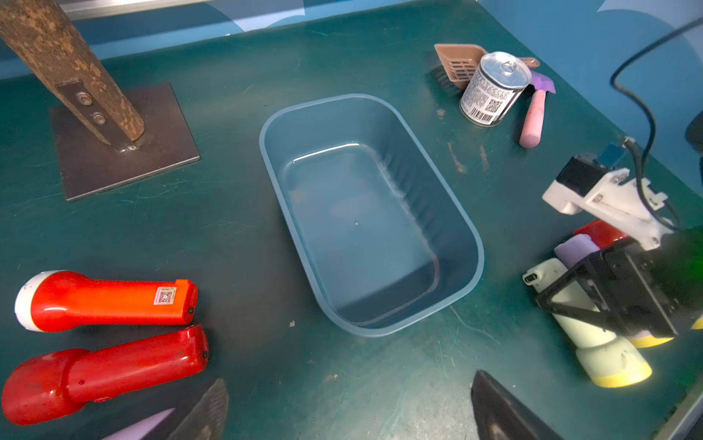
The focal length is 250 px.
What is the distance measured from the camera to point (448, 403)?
232mm

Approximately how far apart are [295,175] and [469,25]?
49.0cm

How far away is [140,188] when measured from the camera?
27.7 cm

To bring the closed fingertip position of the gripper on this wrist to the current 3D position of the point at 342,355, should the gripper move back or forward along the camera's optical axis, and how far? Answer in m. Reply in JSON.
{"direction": "forward", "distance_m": 0.141}

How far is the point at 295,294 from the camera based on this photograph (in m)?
0.252

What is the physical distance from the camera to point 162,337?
19.9cm

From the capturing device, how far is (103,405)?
7.91 inches

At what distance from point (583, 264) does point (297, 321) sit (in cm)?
27.2

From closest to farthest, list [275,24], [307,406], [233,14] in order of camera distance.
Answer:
[307,406], [233,14], [275,24]

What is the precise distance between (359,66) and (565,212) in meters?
0.350

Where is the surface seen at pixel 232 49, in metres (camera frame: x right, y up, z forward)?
(-0.180, 0.270, 0.387)

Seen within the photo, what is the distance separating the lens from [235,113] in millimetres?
336

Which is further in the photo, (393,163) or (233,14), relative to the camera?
(233,14)

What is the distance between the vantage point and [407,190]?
0.301m

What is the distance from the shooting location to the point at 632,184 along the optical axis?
0.208 metres

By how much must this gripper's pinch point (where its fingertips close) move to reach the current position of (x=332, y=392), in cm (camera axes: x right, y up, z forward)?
(-1.4, -8.6, 12.9)

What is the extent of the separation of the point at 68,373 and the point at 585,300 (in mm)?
438

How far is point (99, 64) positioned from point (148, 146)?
80 millimetres

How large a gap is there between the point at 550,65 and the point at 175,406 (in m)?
0.749

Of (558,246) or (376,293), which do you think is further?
(558,246)

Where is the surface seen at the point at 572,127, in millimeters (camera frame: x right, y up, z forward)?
(378, 166, 411)

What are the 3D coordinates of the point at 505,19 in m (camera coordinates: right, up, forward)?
(0.332, 0.419, 0.516)

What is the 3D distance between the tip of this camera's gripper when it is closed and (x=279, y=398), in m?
0.161

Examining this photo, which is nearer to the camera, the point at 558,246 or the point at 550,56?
the point at 558,246

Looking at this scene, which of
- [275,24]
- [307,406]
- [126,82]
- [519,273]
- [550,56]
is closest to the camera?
[307,406]

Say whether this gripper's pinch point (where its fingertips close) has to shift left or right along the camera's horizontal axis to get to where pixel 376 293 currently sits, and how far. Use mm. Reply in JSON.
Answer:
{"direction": "right", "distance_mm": 31}

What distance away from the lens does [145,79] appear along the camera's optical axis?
0.341 meters
